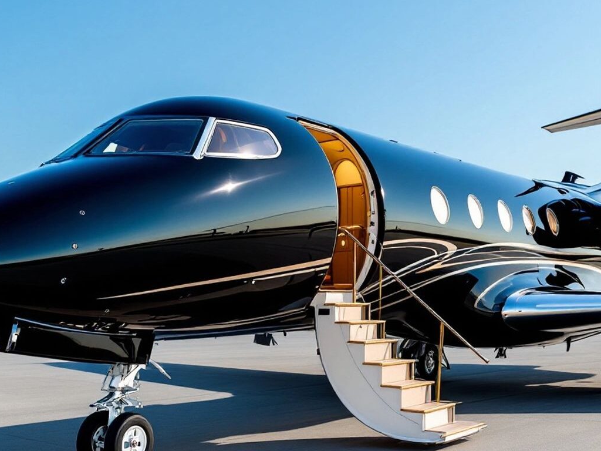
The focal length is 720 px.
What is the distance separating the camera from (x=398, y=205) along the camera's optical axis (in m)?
8.94

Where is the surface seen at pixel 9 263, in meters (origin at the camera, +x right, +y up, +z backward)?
(-2.07, -0.27, -5.20)

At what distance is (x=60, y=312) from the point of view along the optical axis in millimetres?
5480

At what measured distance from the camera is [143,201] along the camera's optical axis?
5.93 metres

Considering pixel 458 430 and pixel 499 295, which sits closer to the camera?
pixel 458 430

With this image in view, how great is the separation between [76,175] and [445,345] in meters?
6.61

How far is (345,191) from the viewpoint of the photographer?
9208 mm

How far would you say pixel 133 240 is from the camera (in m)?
5.78

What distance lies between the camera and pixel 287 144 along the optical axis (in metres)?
7.34

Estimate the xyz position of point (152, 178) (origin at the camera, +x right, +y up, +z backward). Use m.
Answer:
(-1.24, 0.39, -6.12)

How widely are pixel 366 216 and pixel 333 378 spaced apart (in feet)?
6.87

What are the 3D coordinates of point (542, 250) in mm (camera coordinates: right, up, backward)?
(4183, -432, -12455)

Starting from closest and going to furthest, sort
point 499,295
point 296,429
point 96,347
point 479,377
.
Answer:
point 96,347 → point 296,429 → point 499,295 → point 479,377

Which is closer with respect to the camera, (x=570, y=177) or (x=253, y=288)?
(x=253, y=288)

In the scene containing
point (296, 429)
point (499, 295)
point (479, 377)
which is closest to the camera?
point (296, 429)

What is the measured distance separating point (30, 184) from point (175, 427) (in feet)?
14.6

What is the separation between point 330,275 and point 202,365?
422 inches

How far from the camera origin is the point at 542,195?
13.1m

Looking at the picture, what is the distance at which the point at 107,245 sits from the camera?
222 inches

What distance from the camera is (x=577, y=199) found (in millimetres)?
14161

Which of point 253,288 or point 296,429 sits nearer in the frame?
point 253,288

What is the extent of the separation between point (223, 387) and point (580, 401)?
6513 mm

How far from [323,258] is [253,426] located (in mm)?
2995
